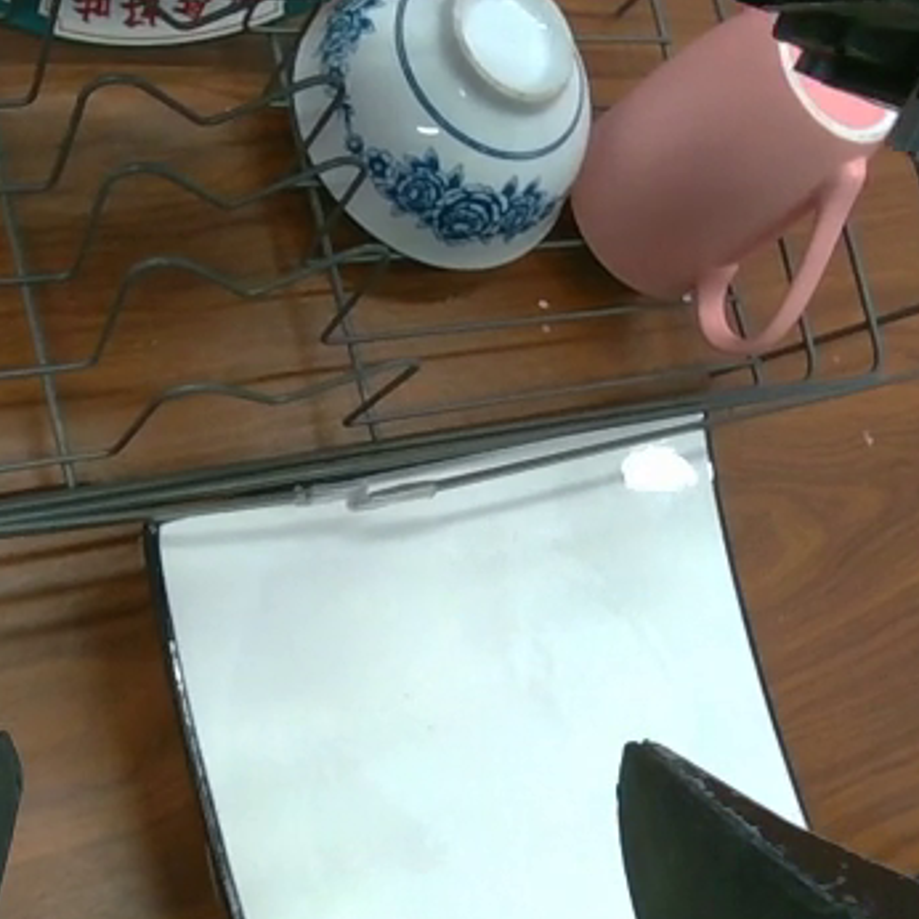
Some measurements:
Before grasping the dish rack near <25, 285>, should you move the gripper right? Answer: Nope
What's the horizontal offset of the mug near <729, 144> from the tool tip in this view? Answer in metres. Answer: Maybe 0.134 m right.
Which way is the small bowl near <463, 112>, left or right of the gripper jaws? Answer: Easy: right.
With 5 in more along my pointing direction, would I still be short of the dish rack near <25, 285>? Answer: Yep
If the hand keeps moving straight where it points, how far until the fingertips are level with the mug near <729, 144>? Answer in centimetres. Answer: 27.0 cm from the fingertips.
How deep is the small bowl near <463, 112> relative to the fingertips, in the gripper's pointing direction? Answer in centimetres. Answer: The small bowl near <463, 112>: 27.2 cm.
